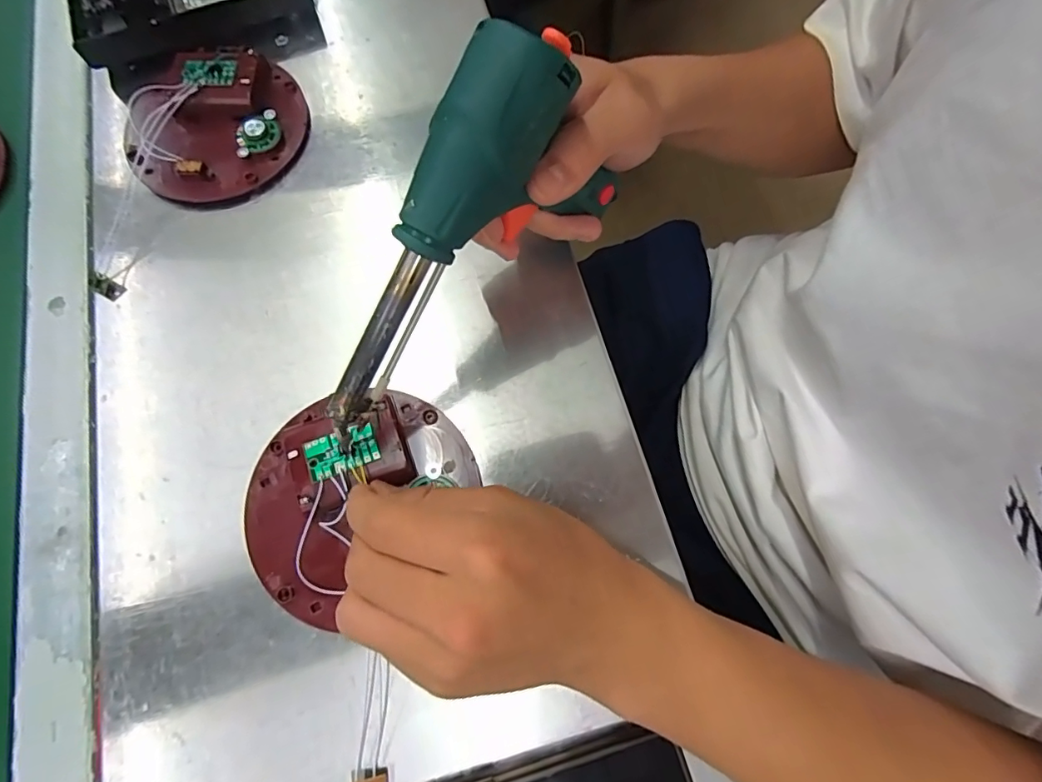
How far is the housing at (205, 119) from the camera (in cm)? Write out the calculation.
Endpoints: (124, 127), (311, 127)
True size ≈ 12.5 cm
Size in the image = 311 − 124 = 187 px
Focal length ≈ 510 px
Distance from the camera = focal length × true size / size in the image = 510 × 12.5 / 187 = 34.1 cm
